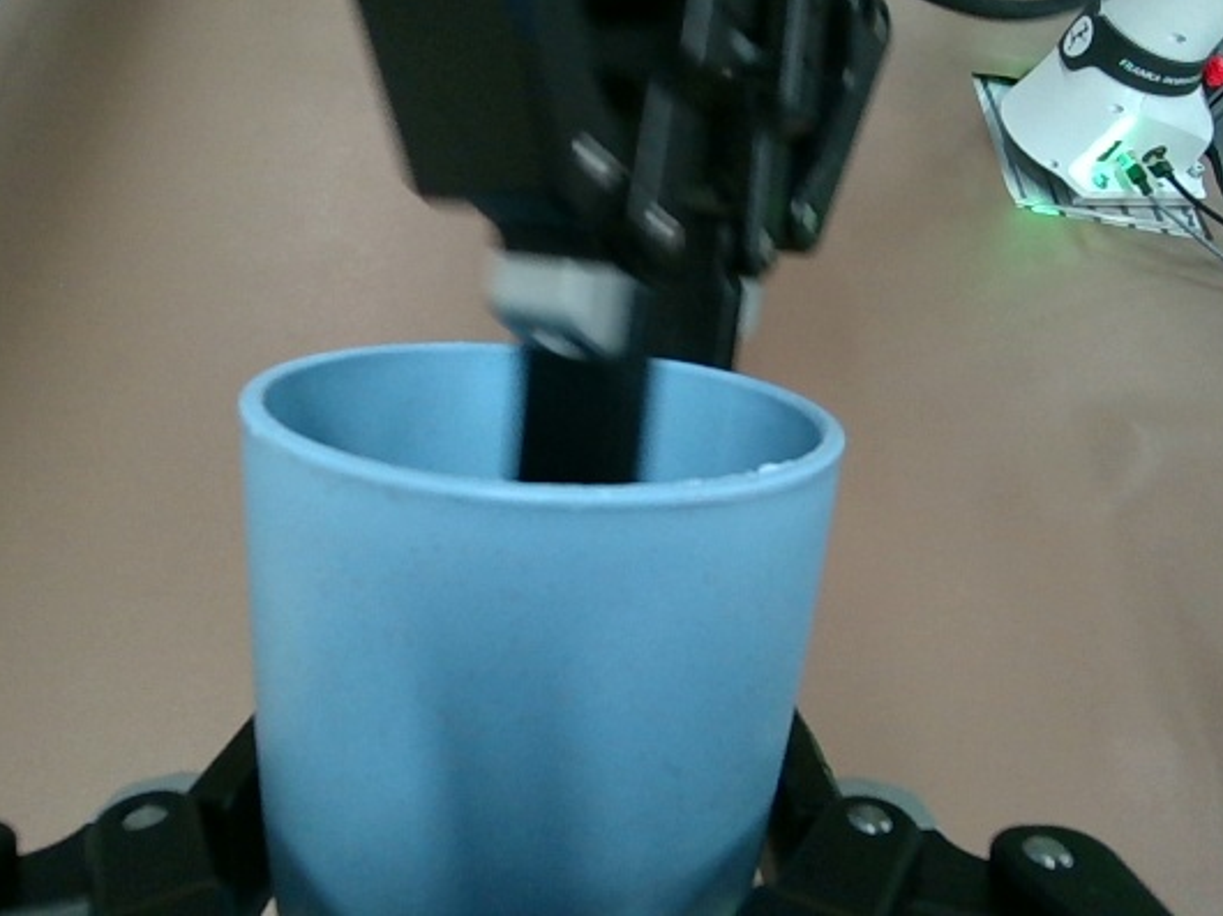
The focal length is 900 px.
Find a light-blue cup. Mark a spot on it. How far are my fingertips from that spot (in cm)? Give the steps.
Where the fingertips would meet: pixel (534, 710), depth ≈ 16.4 cm
Light-blue cup: pixel (524, 686), depth ≈ 9.4 cm
Forward = object depth − fingertip depth = 9.4 − 16.4 = -7.0 cm
Right of the fingertips ≈ 0.3 cm
Down from the fingertips ≈ -2.9 cm
Total distance = √(forward² + right² + down²) = √((-7.0)² + 0.3² + (-2.9)²) = 7.6 cm
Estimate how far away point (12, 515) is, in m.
0.53
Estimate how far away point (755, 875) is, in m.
0.12
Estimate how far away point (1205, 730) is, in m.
0.62
